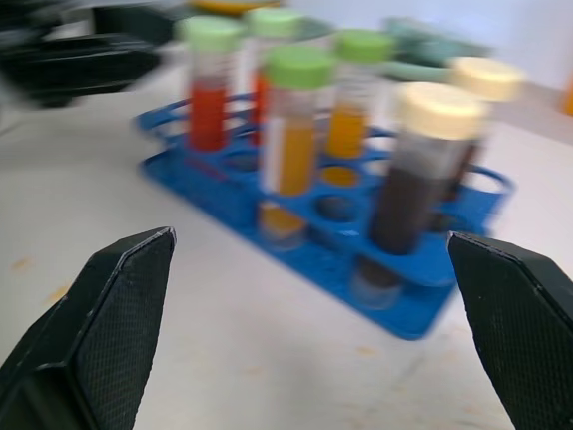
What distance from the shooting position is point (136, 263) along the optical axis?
0.245ft

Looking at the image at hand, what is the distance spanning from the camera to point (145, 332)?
0.08 meters

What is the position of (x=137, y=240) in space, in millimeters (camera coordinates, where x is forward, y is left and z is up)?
(82, 32, -6)

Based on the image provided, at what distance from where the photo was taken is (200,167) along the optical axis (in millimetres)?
253

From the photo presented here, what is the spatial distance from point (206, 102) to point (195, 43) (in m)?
0.04

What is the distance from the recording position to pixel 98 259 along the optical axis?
0.233 feet

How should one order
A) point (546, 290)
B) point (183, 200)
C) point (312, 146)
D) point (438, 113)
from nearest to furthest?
point (546, 290)
point (438, 113)
point (312, 146)
point (183, 200)

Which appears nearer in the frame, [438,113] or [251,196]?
[438,113]

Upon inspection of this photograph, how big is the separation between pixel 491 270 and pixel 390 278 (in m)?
0.13

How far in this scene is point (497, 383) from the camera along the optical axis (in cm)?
7.9

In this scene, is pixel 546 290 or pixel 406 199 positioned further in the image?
pixel 406 199

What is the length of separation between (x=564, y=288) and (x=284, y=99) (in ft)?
0.49

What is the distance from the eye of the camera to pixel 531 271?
0.235 ft

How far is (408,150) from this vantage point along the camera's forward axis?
6.66 inches

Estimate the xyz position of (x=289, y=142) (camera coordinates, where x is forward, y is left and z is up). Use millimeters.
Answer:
(205, -2, 38)

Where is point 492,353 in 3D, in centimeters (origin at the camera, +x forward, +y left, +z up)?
(8.1, -4.2, -2.9)

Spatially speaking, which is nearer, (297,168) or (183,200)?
(297,168)

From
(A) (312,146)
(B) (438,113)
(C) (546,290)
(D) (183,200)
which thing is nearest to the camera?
(C) (546,290)

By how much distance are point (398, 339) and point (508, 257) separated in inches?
5.69

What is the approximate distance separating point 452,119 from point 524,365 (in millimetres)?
106

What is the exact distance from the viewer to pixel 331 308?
0.729 ft

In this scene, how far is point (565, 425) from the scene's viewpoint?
61mm

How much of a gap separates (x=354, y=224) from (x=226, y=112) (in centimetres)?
11.3
